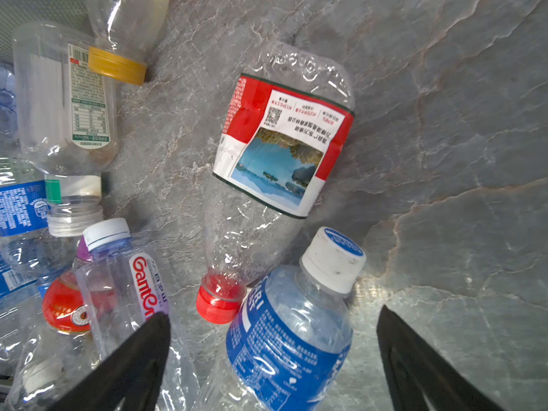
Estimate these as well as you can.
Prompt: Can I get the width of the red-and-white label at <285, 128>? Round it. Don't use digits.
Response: Seven centimetres

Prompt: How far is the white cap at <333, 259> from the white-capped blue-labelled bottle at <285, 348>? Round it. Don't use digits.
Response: Five centimetres

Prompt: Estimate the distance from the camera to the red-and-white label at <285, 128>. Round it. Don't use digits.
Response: Fourteen centimetres

